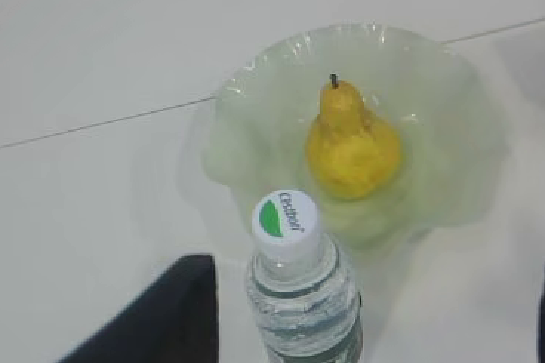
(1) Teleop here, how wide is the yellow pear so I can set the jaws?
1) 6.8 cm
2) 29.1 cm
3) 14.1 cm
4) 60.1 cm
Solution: 1)
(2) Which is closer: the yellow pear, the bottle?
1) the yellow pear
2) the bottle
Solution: 2)
